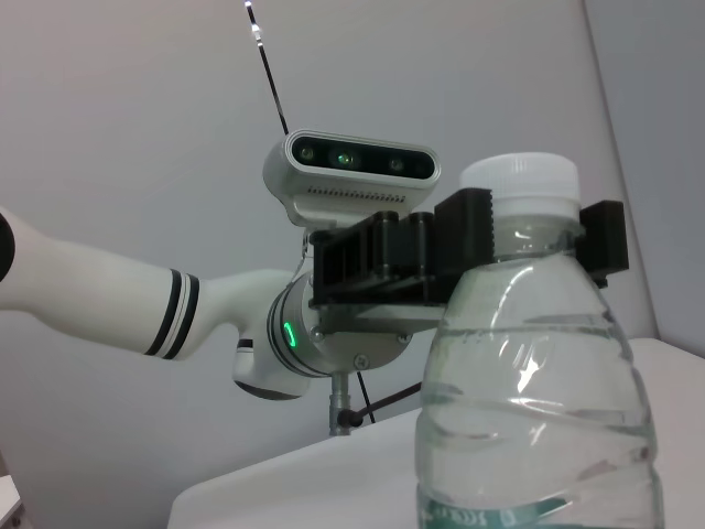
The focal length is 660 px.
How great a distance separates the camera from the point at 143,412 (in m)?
0.767

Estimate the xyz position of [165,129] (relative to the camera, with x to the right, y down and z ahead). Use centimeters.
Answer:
(-21.1, -14.8, 72.9)

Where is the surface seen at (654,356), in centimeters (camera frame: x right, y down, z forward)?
(33.7, 10.4, 76.9)

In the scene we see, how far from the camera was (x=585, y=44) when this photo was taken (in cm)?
77.3

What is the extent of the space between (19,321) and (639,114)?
70.2 centimetres

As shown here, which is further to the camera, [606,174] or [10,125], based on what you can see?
[606,174]

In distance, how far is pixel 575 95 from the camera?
2.561 feet

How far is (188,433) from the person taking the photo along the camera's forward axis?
30.76 inches

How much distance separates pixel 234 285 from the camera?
1.364ft

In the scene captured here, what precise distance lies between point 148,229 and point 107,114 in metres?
0.129

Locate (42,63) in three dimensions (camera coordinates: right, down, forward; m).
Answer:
(-0.326, -0.208, 0.691)

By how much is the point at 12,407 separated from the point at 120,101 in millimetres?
351

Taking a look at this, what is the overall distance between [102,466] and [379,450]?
0.317 meters

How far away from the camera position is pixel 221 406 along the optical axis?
0.786 meters

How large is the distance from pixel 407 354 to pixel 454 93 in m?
0.318

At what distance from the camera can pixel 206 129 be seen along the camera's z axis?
0.738 meters

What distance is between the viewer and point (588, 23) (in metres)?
0.766

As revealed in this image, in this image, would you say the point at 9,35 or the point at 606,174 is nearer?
the point at 9,35

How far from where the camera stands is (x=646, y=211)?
0.769 metres

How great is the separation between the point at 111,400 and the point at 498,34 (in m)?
0.600
